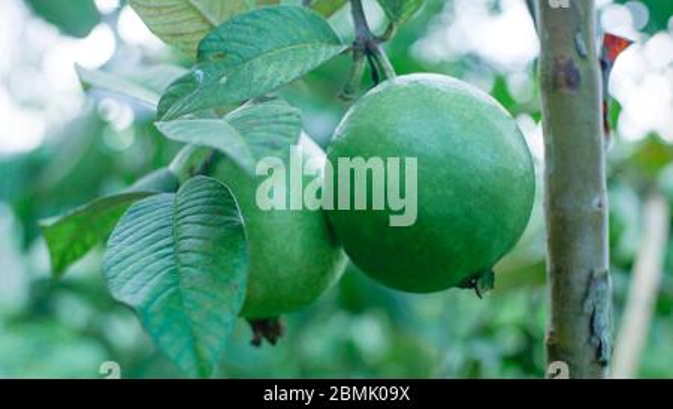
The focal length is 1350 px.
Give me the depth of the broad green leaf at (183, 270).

445 millimeters.

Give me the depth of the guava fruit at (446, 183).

482 millimeters.

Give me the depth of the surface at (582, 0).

506 millimeters.

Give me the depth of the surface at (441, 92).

498 millimeters.

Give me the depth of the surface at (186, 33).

547 millimeters.

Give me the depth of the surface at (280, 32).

488 millimeters.

